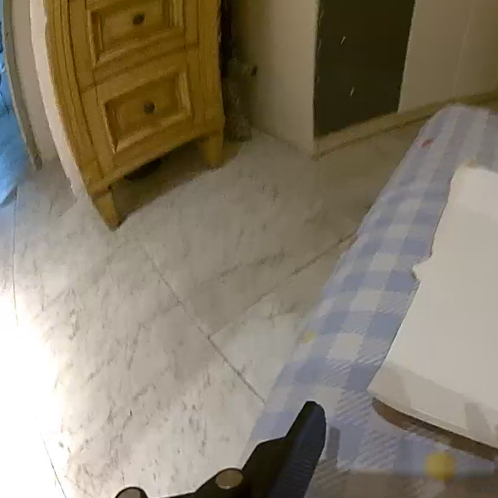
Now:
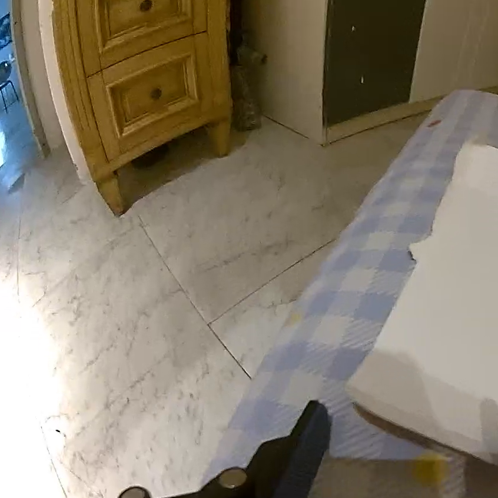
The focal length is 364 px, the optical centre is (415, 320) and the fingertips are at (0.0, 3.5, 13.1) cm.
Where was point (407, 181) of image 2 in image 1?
[405, 203]
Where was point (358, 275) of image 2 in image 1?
[367, 295]
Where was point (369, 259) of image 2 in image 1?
[375, 280]
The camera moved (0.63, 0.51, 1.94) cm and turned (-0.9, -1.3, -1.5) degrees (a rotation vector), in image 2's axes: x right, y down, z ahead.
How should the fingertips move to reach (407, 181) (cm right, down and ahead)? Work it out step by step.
Match in image 1: (405, 203)
Lens distortion: too large to triangulate
Estimated depth ≈ 22.6 cm
Right of the camera ≈ -0.5 cm
Down from the camera ≈ -9.1 cm
From the fingertips = (right, down, depth) − fingertips = (-0.5, -9.1, 22.6) − (0.0, 3.5, 13.1) = (-0.5, -12.6, 9.5) cm
Between the fingers? no
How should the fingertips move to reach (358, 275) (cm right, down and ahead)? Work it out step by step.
Match in image 1: (367, 295)
Lens distortion: small
With the camera's turn undone = (367, 295) rotated by (0.9, 1.3, 1.5) degrees = (376, 288)
Shift in x = 376 − 358 = 18 px
Pixels from centre = 376 − 415 = -39 px
Depth = (focal length × move right − pixels from centre × move ahead) / shift = (364 × 0.63 − (-39) × 1.94) / 18 = (229.32 − (-75.66)) / 18 = 304.98 / 18 = 16.9 cm
Right of the camera = (x − centre x) × depth / focal length = (358 − 415) × 16.9 / 364 = -2.6 cm
Down from the camera = (y − centre y) × depth / focal length = (275 − 320) × 16.9 / 364 = -2.1 cm
From the fingertips = (right, down, depth) − fingertips = (-2.6, -2.1, 16.9) − (0.0, 3.5, 13.1) = (-2.6, -5.6, 3.8) cm
Between the fingers? no
